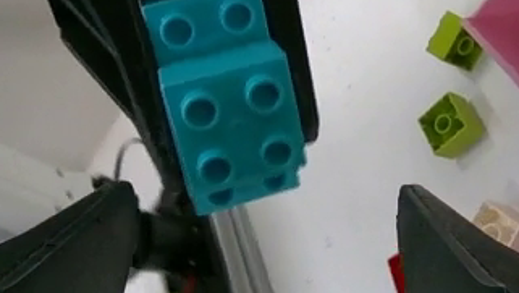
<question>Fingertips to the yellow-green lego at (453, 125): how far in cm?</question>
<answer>29.9 centimetres</answer>
